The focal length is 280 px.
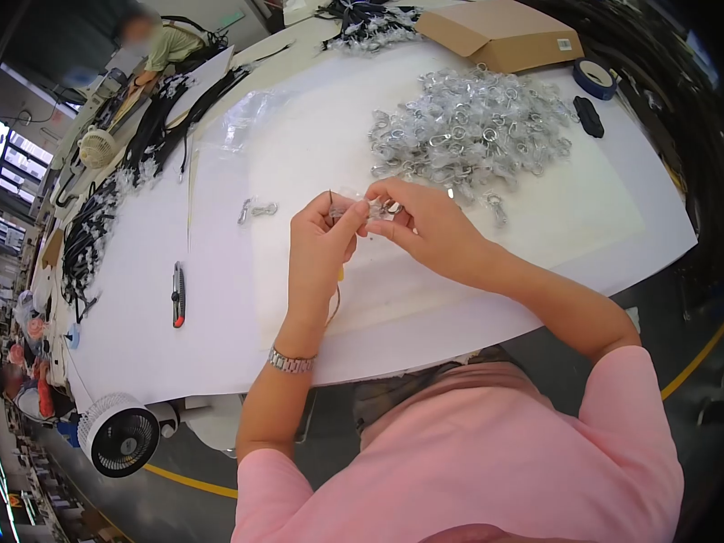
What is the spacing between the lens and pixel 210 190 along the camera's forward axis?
577mm

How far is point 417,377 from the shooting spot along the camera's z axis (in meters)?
0.51

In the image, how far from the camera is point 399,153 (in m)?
0.43

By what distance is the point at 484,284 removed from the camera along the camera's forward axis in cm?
27.5

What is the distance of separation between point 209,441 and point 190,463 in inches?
36.34

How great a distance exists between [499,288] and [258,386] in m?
0.33

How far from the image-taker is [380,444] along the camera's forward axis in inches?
12.42

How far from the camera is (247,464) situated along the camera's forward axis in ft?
0.91

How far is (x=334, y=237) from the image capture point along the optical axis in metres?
0.31

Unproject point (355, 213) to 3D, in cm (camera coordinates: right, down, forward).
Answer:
(-0.7, -6.7, 31.6)

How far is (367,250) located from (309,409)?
94.5cm

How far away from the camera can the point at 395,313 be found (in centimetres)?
37.0

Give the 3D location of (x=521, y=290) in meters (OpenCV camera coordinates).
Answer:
(0.182, 0.021, 0.278)

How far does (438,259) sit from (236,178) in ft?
1.63

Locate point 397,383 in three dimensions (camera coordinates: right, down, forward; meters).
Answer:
(0.071, 0.216, 0.503)

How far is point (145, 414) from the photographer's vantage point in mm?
406

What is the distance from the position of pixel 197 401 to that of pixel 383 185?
2.996 feet

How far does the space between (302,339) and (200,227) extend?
0.42m
